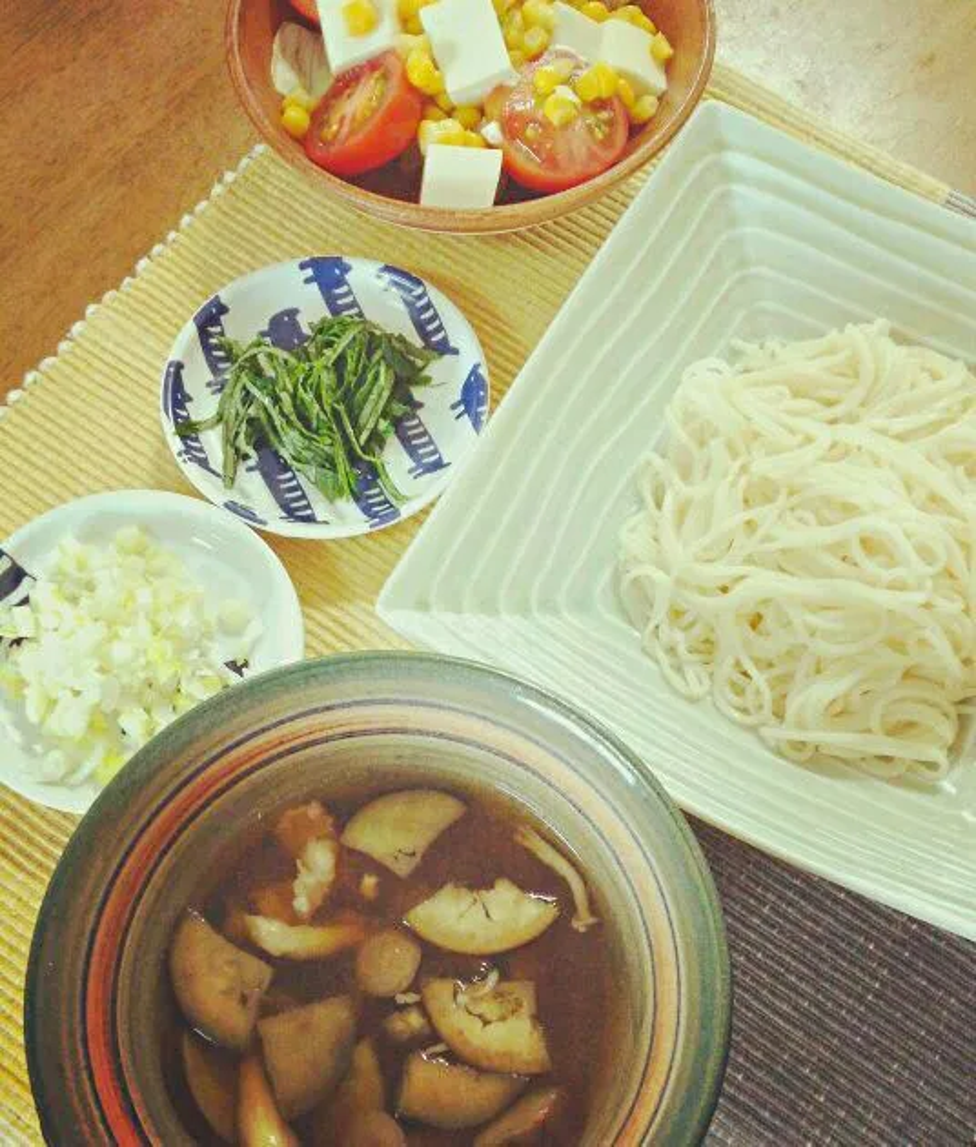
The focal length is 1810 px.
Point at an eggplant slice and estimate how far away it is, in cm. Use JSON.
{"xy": [217, 982], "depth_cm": 41.5}
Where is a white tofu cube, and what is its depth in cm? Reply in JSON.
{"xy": [459, 175], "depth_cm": 53.6}
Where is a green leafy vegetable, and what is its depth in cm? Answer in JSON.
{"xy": [319, 403], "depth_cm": 53.7}
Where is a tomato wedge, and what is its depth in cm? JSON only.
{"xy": [558, 144], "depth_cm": 54.3}
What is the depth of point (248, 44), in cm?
55.3
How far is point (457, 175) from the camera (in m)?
0.54
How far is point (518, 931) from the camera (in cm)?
42.5
